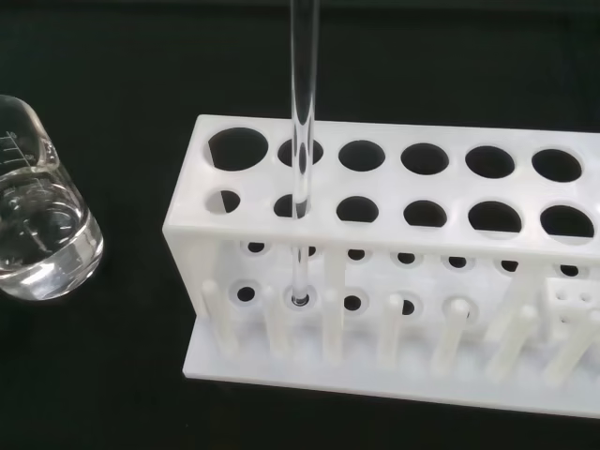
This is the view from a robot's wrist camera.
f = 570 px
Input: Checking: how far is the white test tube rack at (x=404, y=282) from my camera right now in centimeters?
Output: 31.7
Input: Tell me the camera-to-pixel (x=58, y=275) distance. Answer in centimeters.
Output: 31.5
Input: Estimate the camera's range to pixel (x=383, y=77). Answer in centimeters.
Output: 42.5
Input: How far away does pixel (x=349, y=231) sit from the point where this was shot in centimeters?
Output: 23.8
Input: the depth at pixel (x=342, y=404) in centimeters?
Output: 28.3
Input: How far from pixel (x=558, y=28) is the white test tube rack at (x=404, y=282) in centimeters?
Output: 26.8
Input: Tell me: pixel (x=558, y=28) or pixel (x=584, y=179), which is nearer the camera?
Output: pixel (x=584, y=179)
